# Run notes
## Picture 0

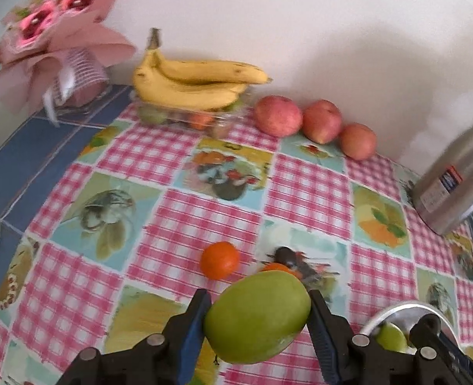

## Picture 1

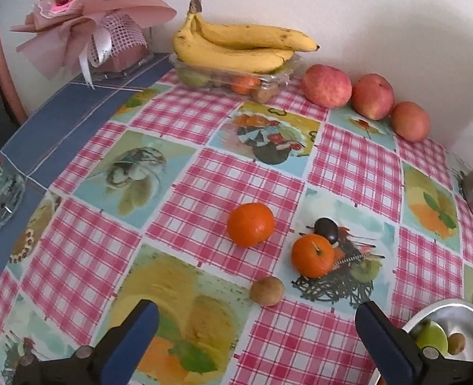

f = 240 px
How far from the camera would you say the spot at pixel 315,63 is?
37.1 cm.

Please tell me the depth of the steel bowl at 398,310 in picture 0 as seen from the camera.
19.6 cm.

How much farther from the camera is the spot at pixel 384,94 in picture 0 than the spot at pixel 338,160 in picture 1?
8.4 cm.

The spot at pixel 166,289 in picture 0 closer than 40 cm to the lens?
Yep.

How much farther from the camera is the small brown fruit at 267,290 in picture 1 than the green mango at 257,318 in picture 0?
8.3 cm.

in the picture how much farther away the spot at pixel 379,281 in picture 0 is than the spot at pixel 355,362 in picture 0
19.4 cm.

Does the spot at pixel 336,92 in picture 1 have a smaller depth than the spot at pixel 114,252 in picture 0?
Nope.

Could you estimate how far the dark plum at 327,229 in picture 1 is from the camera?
20.4 cm.

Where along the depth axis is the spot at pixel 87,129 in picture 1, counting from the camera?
30.8 cm.

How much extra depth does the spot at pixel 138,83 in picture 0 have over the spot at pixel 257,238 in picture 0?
5.2 cm.

